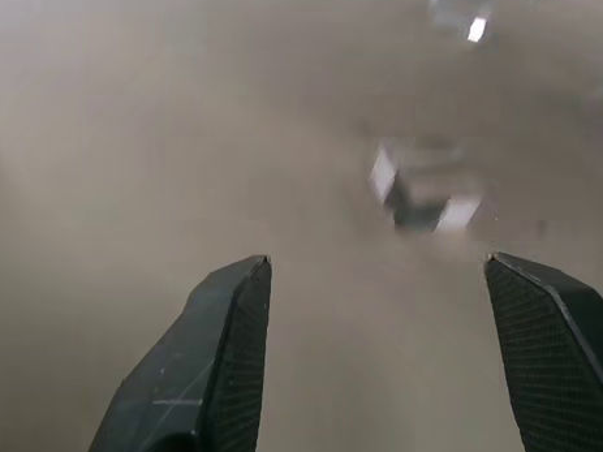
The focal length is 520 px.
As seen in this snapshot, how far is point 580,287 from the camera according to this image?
73 millimetres

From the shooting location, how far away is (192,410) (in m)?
0.059

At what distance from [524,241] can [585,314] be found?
0.410 feet

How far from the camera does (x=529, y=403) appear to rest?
3.03 inches

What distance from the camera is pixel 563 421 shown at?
0.218ft

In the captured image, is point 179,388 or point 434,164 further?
point 434,164

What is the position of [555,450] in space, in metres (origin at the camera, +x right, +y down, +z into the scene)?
(0.036, 0.032, 0.068)

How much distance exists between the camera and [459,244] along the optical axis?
17.6 cm

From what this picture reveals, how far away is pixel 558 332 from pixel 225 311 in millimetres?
47

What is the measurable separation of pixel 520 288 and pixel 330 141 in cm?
12.8

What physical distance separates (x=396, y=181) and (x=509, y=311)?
10.0 cm

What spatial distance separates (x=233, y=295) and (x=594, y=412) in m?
0.050

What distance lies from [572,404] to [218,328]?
0.158ft

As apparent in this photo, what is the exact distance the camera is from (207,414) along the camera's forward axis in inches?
2.34

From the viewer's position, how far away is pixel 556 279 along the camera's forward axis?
0.077m

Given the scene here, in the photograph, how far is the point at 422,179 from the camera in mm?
185

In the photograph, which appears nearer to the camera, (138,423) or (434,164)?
(138,423)

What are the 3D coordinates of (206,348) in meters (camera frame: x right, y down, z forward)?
(-0.012, 0.016, 0.067)

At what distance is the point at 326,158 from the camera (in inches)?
7.60

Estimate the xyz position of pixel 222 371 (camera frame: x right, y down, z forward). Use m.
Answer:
(-0.010, 0.019, 0.065)
